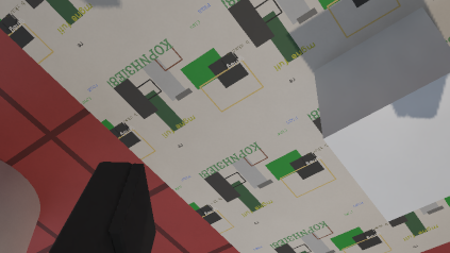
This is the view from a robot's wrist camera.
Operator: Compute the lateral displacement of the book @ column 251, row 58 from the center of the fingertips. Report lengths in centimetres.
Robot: Estimate: 1.4 centimetres left.
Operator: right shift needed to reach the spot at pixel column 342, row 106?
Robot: Yes
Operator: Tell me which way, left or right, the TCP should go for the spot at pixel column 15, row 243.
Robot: For the spot at pixel column 15, row 243, it's left.
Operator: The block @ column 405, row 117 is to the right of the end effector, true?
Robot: Yes
